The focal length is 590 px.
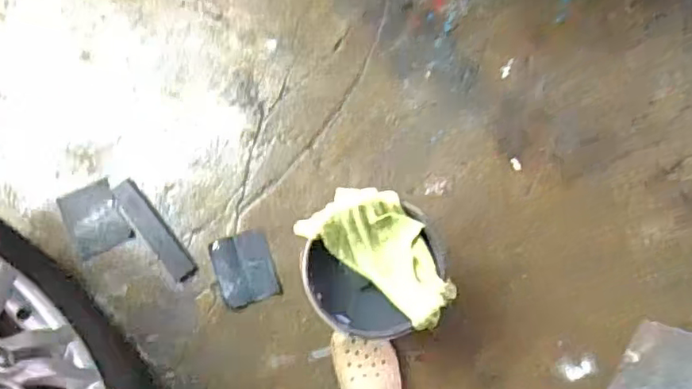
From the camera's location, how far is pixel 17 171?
1.234 m

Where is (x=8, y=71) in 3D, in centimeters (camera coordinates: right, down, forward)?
(-73.0, -26.7, 126.9)

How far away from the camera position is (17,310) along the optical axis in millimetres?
1000

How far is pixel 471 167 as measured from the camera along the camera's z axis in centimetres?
119.7

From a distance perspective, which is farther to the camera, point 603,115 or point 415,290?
point 603,115

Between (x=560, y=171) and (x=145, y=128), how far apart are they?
88.9 centimetres

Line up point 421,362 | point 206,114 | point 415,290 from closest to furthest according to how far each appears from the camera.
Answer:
point 415,290 → point 421,362 → point 206,114

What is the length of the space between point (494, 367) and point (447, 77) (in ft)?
2.033

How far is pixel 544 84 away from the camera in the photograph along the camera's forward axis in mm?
1265

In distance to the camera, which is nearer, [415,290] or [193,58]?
[415,290]

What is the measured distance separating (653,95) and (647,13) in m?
0.184

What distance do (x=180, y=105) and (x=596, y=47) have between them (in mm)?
928

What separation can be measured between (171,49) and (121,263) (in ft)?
1.515

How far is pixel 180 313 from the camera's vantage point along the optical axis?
117.1cm

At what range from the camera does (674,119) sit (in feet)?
4.216

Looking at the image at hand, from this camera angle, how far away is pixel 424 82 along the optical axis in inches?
49.48

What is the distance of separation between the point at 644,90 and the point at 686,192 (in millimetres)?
245

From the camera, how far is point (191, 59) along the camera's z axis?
4.139 ft

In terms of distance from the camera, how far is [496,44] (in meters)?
1.273

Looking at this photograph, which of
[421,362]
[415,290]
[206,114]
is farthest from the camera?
[206,114]

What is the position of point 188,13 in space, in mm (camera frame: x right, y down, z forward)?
(-341, -390, 1269)

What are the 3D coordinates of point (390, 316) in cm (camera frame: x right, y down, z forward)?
(7.3, 20.1, 97.0)
